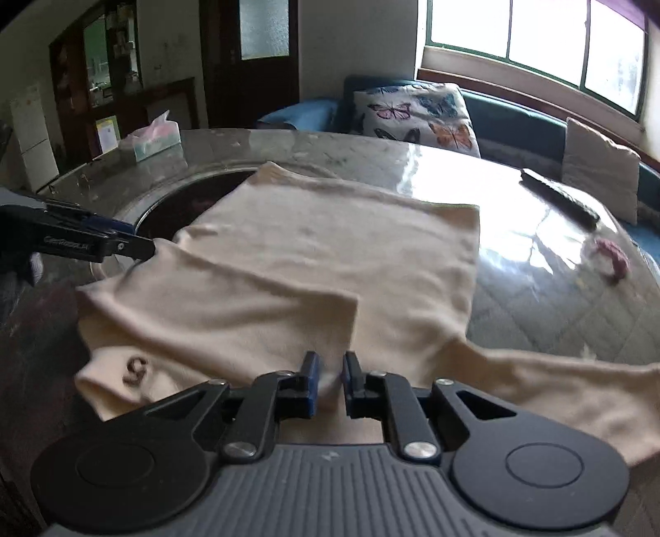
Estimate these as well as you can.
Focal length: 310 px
Query: From this vantage point, how far off is the point at (x=282, y=112)?
Result: 1.32 metres from the camera.
Query: Need depth of the point at (x=371, y=114) from the camera.
Result: 1.38 metres from the camera.
Query: I want to know how far the point at (x=328, y=92) is from the camera.
Result: Roughly 1.77 metres from the viewpoint.
